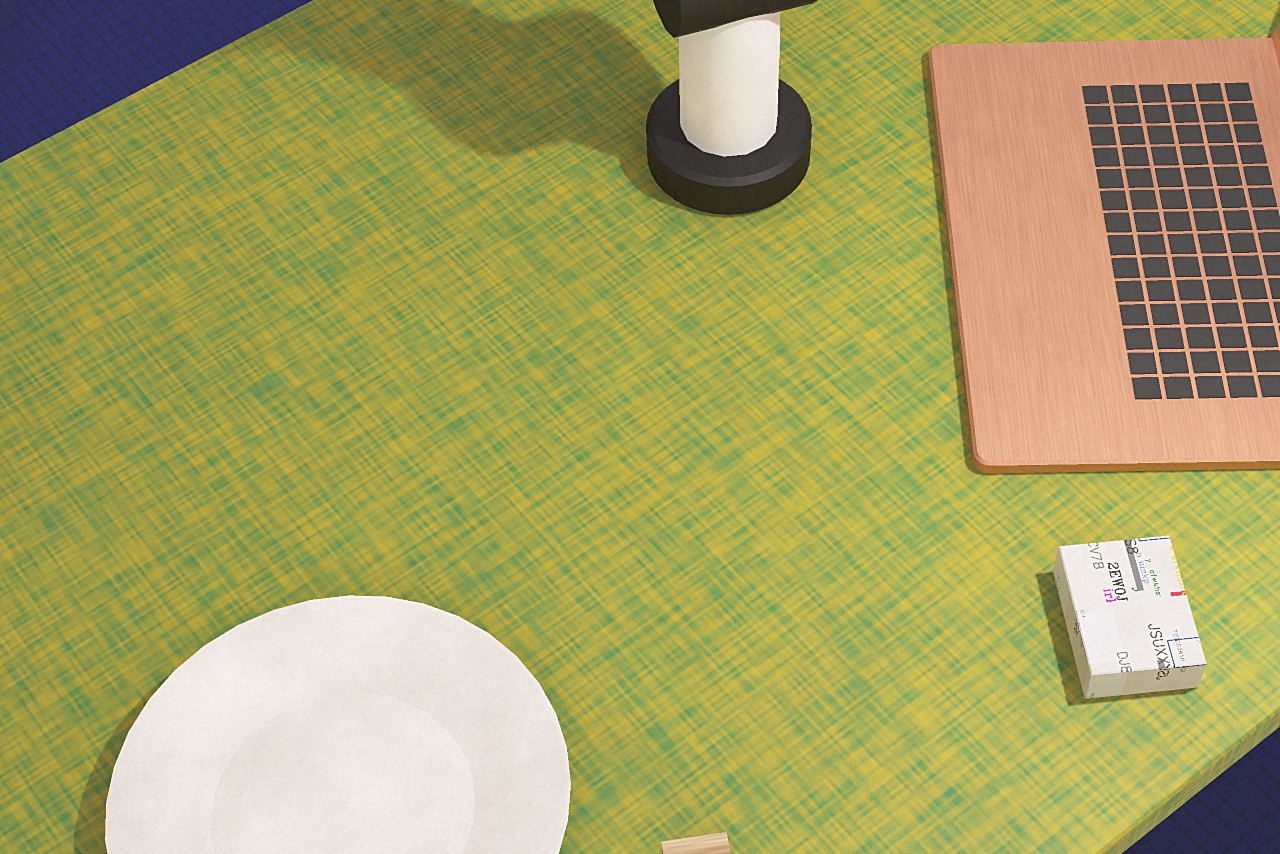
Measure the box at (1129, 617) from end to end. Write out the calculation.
Actual size: about 8.8 cm
Edges: (1110, 541), (1148, 691)
Size in pixels = sqrt((1148 - 1110)^2 + (691 - 541)^2) = 155 px
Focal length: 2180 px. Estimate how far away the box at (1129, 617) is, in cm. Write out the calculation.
Depth = focal length * actual size / size in pixels = 2180 * 8.8 / 155 = 123.8 cm
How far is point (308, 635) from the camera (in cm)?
122.4
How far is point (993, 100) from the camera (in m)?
1.461
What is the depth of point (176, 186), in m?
1.451
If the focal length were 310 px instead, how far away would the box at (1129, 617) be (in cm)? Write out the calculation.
Depth = focal length * actual size / size in pixels = 310 * 8.8 / 155 = 17.6 cm
